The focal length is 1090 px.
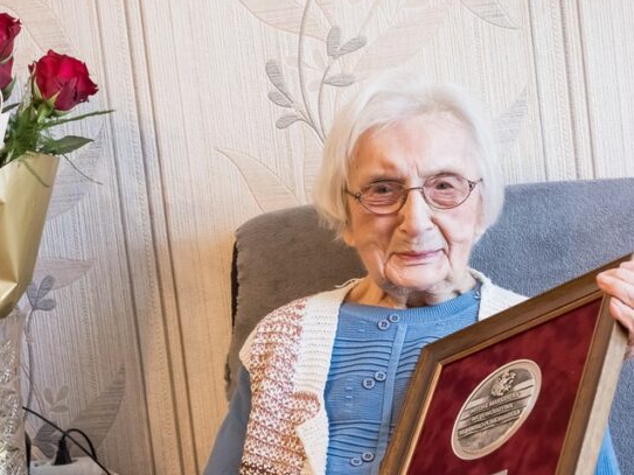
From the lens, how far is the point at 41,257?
1845 millimetres

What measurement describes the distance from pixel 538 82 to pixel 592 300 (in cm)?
64

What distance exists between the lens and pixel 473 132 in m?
1.43

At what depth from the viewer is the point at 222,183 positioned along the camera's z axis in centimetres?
178

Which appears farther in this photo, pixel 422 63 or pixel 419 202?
pixel 422 63

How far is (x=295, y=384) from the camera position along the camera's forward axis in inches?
54.0

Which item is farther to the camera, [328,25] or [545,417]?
[328,25]

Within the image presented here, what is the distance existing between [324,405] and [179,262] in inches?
21.1

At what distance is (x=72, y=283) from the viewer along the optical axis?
1.84 meters

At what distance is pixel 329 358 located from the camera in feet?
4.56

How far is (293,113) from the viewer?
174cm

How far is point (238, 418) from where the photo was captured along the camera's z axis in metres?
1.43

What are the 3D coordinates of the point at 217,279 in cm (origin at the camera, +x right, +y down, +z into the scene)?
(-16, 7, 180)

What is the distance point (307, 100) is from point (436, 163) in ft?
1.34

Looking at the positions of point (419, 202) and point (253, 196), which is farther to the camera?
point (253, 196)

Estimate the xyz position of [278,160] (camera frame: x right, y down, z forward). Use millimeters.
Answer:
(-62, -123, 1755)

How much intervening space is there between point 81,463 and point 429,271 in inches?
28.5

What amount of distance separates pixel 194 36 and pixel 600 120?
0.65m

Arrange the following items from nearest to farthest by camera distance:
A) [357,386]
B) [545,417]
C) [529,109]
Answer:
[545,417]
[357,386]
[529,109]

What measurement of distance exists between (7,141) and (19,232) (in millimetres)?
130

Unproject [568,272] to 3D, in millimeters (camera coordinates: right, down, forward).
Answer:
(336, 47, 1466)

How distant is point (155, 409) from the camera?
1.82m

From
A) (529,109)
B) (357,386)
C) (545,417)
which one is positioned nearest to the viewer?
(545,417)
